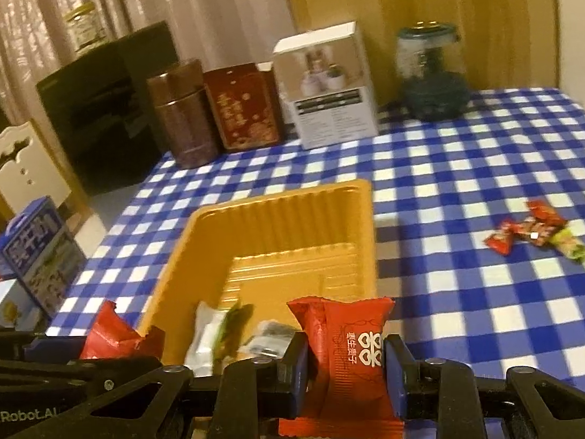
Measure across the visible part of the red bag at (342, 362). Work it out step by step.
Physical span ≈ 4.8 cm
Opposite edges: (341, 438), (343, 302)
Span in pixels = √((343 − 341)² + (438 − 302)²) = 136 px
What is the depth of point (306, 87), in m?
0.608
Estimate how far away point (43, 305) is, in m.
0.776
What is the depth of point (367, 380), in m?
0.126
